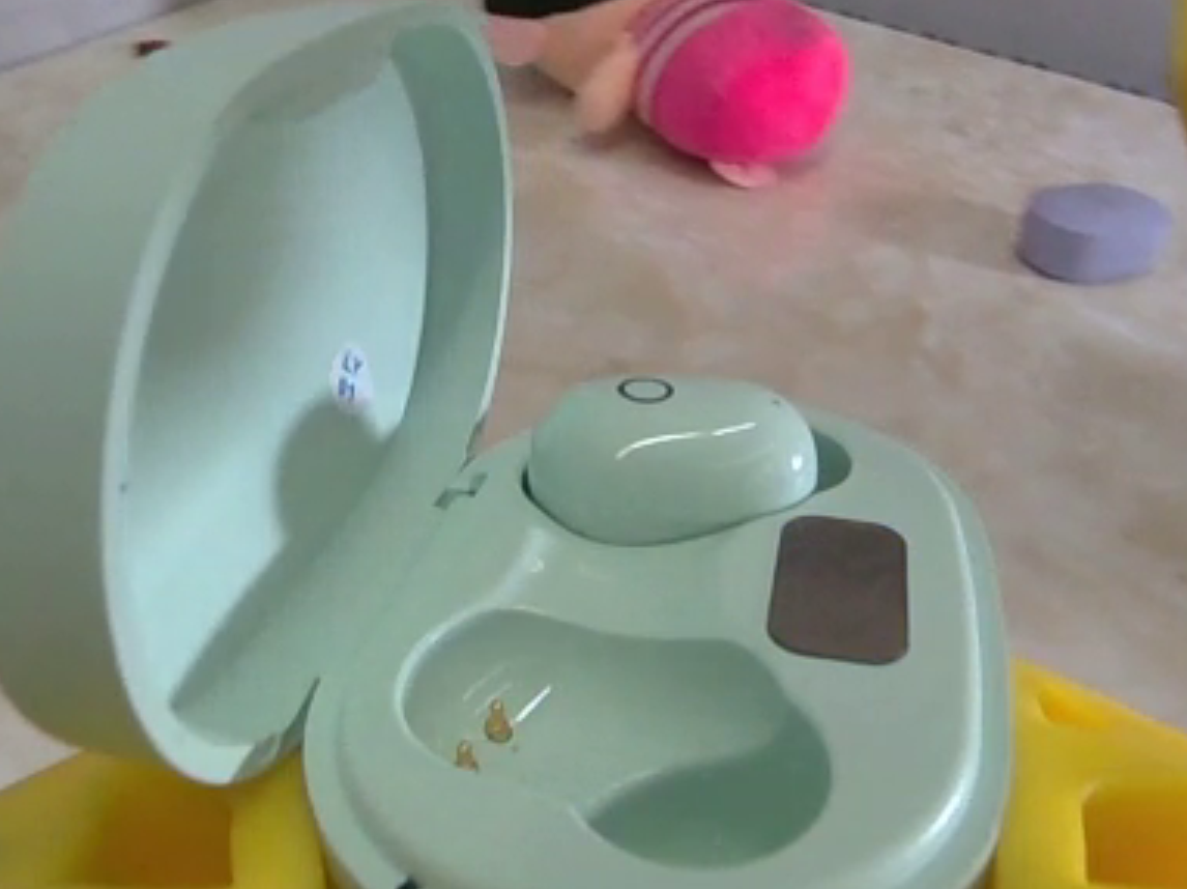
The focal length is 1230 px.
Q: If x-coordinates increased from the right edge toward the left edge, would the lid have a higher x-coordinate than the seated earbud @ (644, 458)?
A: yes
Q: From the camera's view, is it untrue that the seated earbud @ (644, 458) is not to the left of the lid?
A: no
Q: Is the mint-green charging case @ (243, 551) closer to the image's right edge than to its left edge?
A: no
